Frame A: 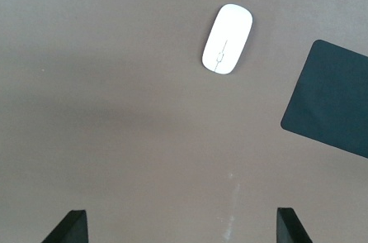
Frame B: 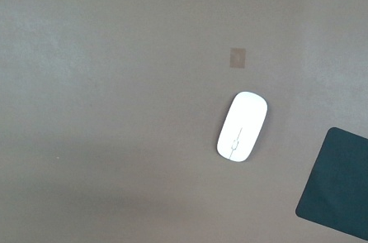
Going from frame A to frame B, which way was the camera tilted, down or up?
up

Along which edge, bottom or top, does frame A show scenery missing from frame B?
bottom

